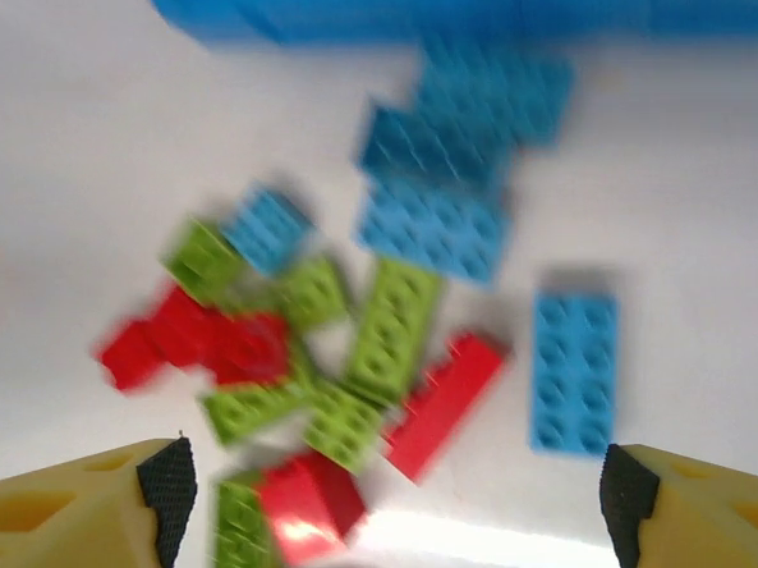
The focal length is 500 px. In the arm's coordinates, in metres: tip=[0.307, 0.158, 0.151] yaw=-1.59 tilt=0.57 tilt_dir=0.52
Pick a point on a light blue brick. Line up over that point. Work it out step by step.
Light blue brick: at (577, 325)
Spot straight below the gripper: (483, 378)
Gap right in the picture ≈ 0.035 m
Gap up in the picture ≈ 0.021 m
Picture right, in the arm's axes = (cos(yaw), sin(yaw)) = (cos(-1.59), sin(-1.59)) = (-0.019, -1.000)
Picture up, in the arm's axes = (-sin(yaw), cos(yaw)) = (1.000, -0.019)
Move = gap right × picture right + gap up × picture up = 0.035 × (-0.019, -1.000) + 0.021 × (1.000, -0.019) = (0.020, -0.035) m
New position = tip + move = (0.307, 0.158) + (0.020, -0.035) = (0.327, 0.123) m
Distance to move = √(0.020² + (-0.035)²) = 0.040 m
Lined up before moving (within 0.02 m)? 0.040 ≥ 0.02, so no
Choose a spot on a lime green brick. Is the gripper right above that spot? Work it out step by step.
Lime green brick: at (384, 360)
Spot straight below the gripper: (483, 378)
Gap right in the picture ≈ -0.049 m
Gap up in the picture ≈ 0.002 m
Picture right, in the arm's axes = (cos(yaw), sin(yaw)) = (cos(-1.59), sin(-1.59)) = (-0.019, -1.000)
Picture up, in the arm's axes = (-sin(yaw), cos(yaw)) = (1.000, -0.019)
Move = gap right × picture right + gap up × picture up = -0.049 × (-0.019, -1.000) + 0.002 × (1.000, -0.019) = (0.003, 0.049) m
New position = tip + move = (0.307, 0.158) + (0.003, 0.049) = (0.310, 0.207) m
Distance to move = √(0.003² + 0.049²) = 0.049 m
Lined up (within 0.02 m)? 0.049 ≥ 0.02, so no
